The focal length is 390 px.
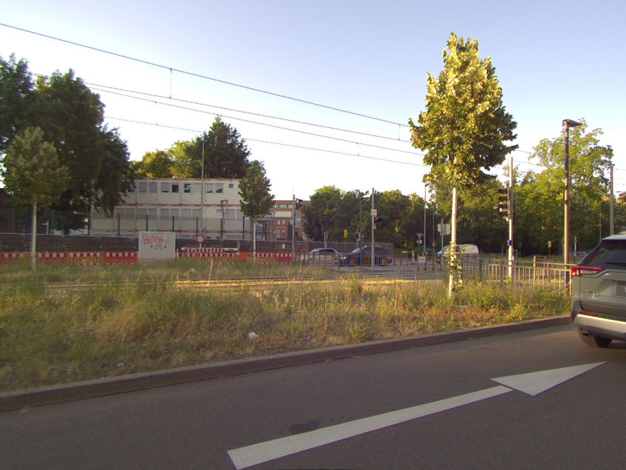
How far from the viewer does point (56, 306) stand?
712cm

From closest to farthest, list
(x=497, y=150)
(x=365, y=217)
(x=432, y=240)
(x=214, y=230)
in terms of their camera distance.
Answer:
(x=497, y=150)
(x=214, y=230)
(x=365, y=217)
(x=432, y=240)

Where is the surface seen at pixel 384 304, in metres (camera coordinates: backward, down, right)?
(-7.49, 1.30, 1.40)

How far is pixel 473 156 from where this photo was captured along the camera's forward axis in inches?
349

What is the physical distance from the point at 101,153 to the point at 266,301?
30.8m

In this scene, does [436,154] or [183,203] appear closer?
[436,154]

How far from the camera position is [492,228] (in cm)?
6156

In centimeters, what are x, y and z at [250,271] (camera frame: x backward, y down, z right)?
(-1766, 159, -288)

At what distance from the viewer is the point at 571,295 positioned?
5195 millimetres

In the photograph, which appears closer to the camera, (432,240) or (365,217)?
(365,217)

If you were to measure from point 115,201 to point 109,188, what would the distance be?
1.26 m

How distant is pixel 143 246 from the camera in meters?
24.7

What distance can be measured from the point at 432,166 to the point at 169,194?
38.6 metres

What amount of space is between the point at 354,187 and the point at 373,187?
3494mm

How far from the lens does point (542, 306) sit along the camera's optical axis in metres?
8.30

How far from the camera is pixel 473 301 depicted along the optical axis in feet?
25.6

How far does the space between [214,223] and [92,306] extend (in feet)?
121

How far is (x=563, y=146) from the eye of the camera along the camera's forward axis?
10.1m

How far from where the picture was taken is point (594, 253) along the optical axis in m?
4.96

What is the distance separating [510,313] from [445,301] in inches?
47.7

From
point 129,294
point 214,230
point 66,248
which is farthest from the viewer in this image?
point 214,230

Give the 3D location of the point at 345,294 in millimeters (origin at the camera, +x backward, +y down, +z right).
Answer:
(-7922, 1175, 666)

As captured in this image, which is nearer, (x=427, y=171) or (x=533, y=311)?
(x=533, y=311)
